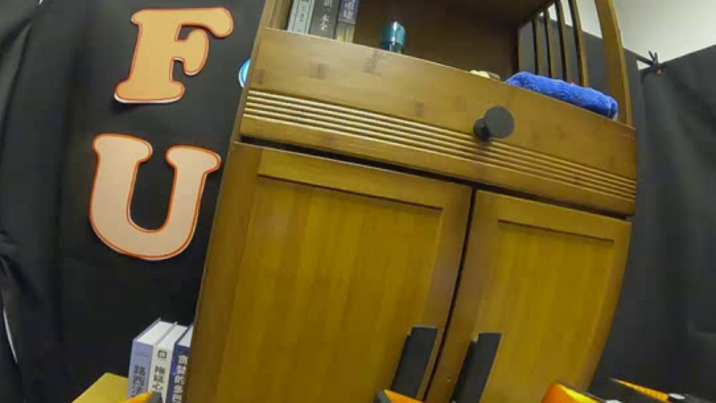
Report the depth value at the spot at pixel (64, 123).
around 34.1 inches

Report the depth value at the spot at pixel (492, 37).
around 37.0 inches

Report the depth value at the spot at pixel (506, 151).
around 19.7 inches

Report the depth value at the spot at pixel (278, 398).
around 17.1 inches

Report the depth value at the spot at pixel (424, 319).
around 18.6 inches

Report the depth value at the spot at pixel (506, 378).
around 19.7 inches

